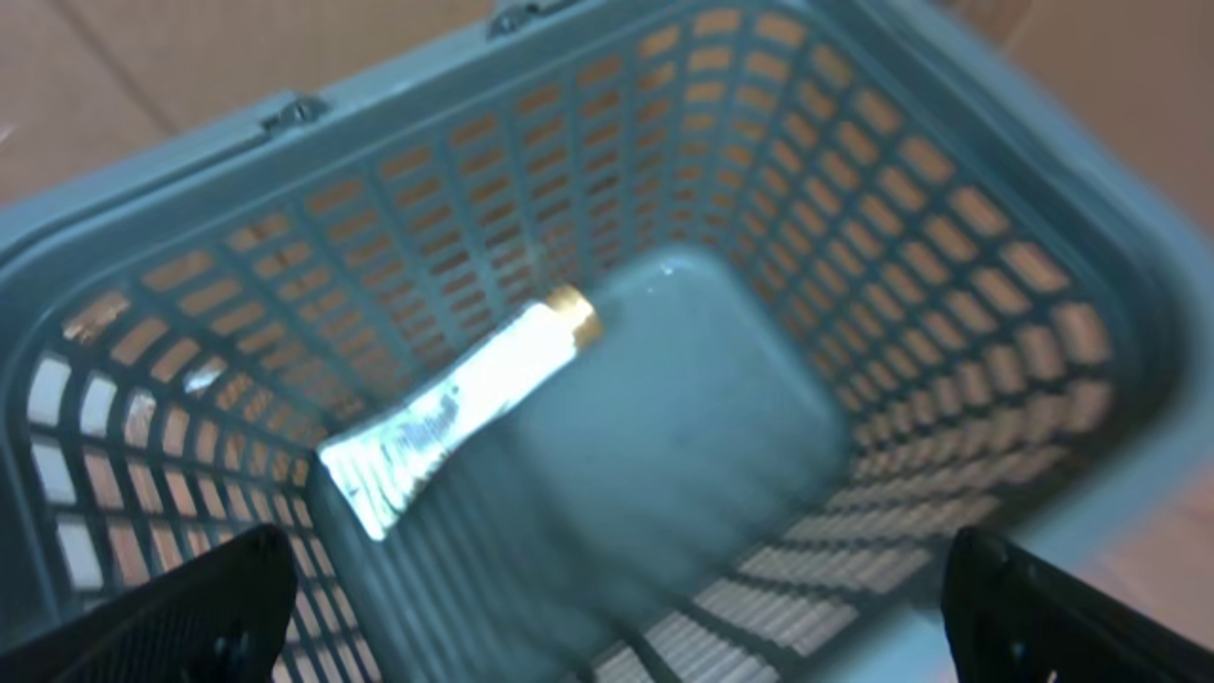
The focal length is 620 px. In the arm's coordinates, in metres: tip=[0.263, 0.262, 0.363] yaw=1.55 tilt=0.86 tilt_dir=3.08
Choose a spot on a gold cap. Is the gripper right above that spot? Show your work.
Gold cap: pixel (566, 302)
Going straight down, the gripper lands at: (580, 595)
Error right in the image: about -0.017 m
Error up in the image: about 0.195 m
Image right, in the arm's axes = (cos(yaw), sin(yaw)) = (cos(1.55), sin(1.55)) = (0.021, 1.000)
Image up, in the arm's axes = (-sin(yaw), cos(yaw)) = (-1.000, 0.021)
Move = error right * image right + error up * image up = -0.017 * (0.021, 1.000) + 0.195 * (-1.000, 0.021) = (-0.195, -0.013) m
Goal = tip + move = (0.263, 0.262) + (-0.195, -0.013) = (0.068, 0.249) m
Length of the move = sqrt((-0.195)^2 + (-0.013)^2) = 0.195 m
Lined up (within 0.02 m)? 0.195 >= 0.02, so no
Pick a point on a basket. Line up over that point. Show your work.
Basket: pixel (892, 281)
Going straight down, the gripper lands at: (580, 595)
Error right in the image: about 0.173 m
Error up in the image: about 0.168 m
Image right, in the arm's axes = (cos(yaw), sin(yaw)) = (cos(1.55), sin(1.55)) = (0.021, 1.000)
Image up, in the arm's axes = (-sin(yaw), cos(yaw)) = (-1.000, 0.021)
Move = error right * image right + error up * image up = 0.173 * (0.021, 1.000) + 0.168 * (-1.000, 0.021) = (-0.164, 0.177) m
Goal = tip + move = (0.263, 0.262) + (-0.164, 0.177) = (0.099, 0.439) m
Length of the move = sqrt((-0.164)^2 + 0.177^2) = 0.241 m
Lined up to begin with (within 0.02 m)? 0.241 >= 0.02, so no
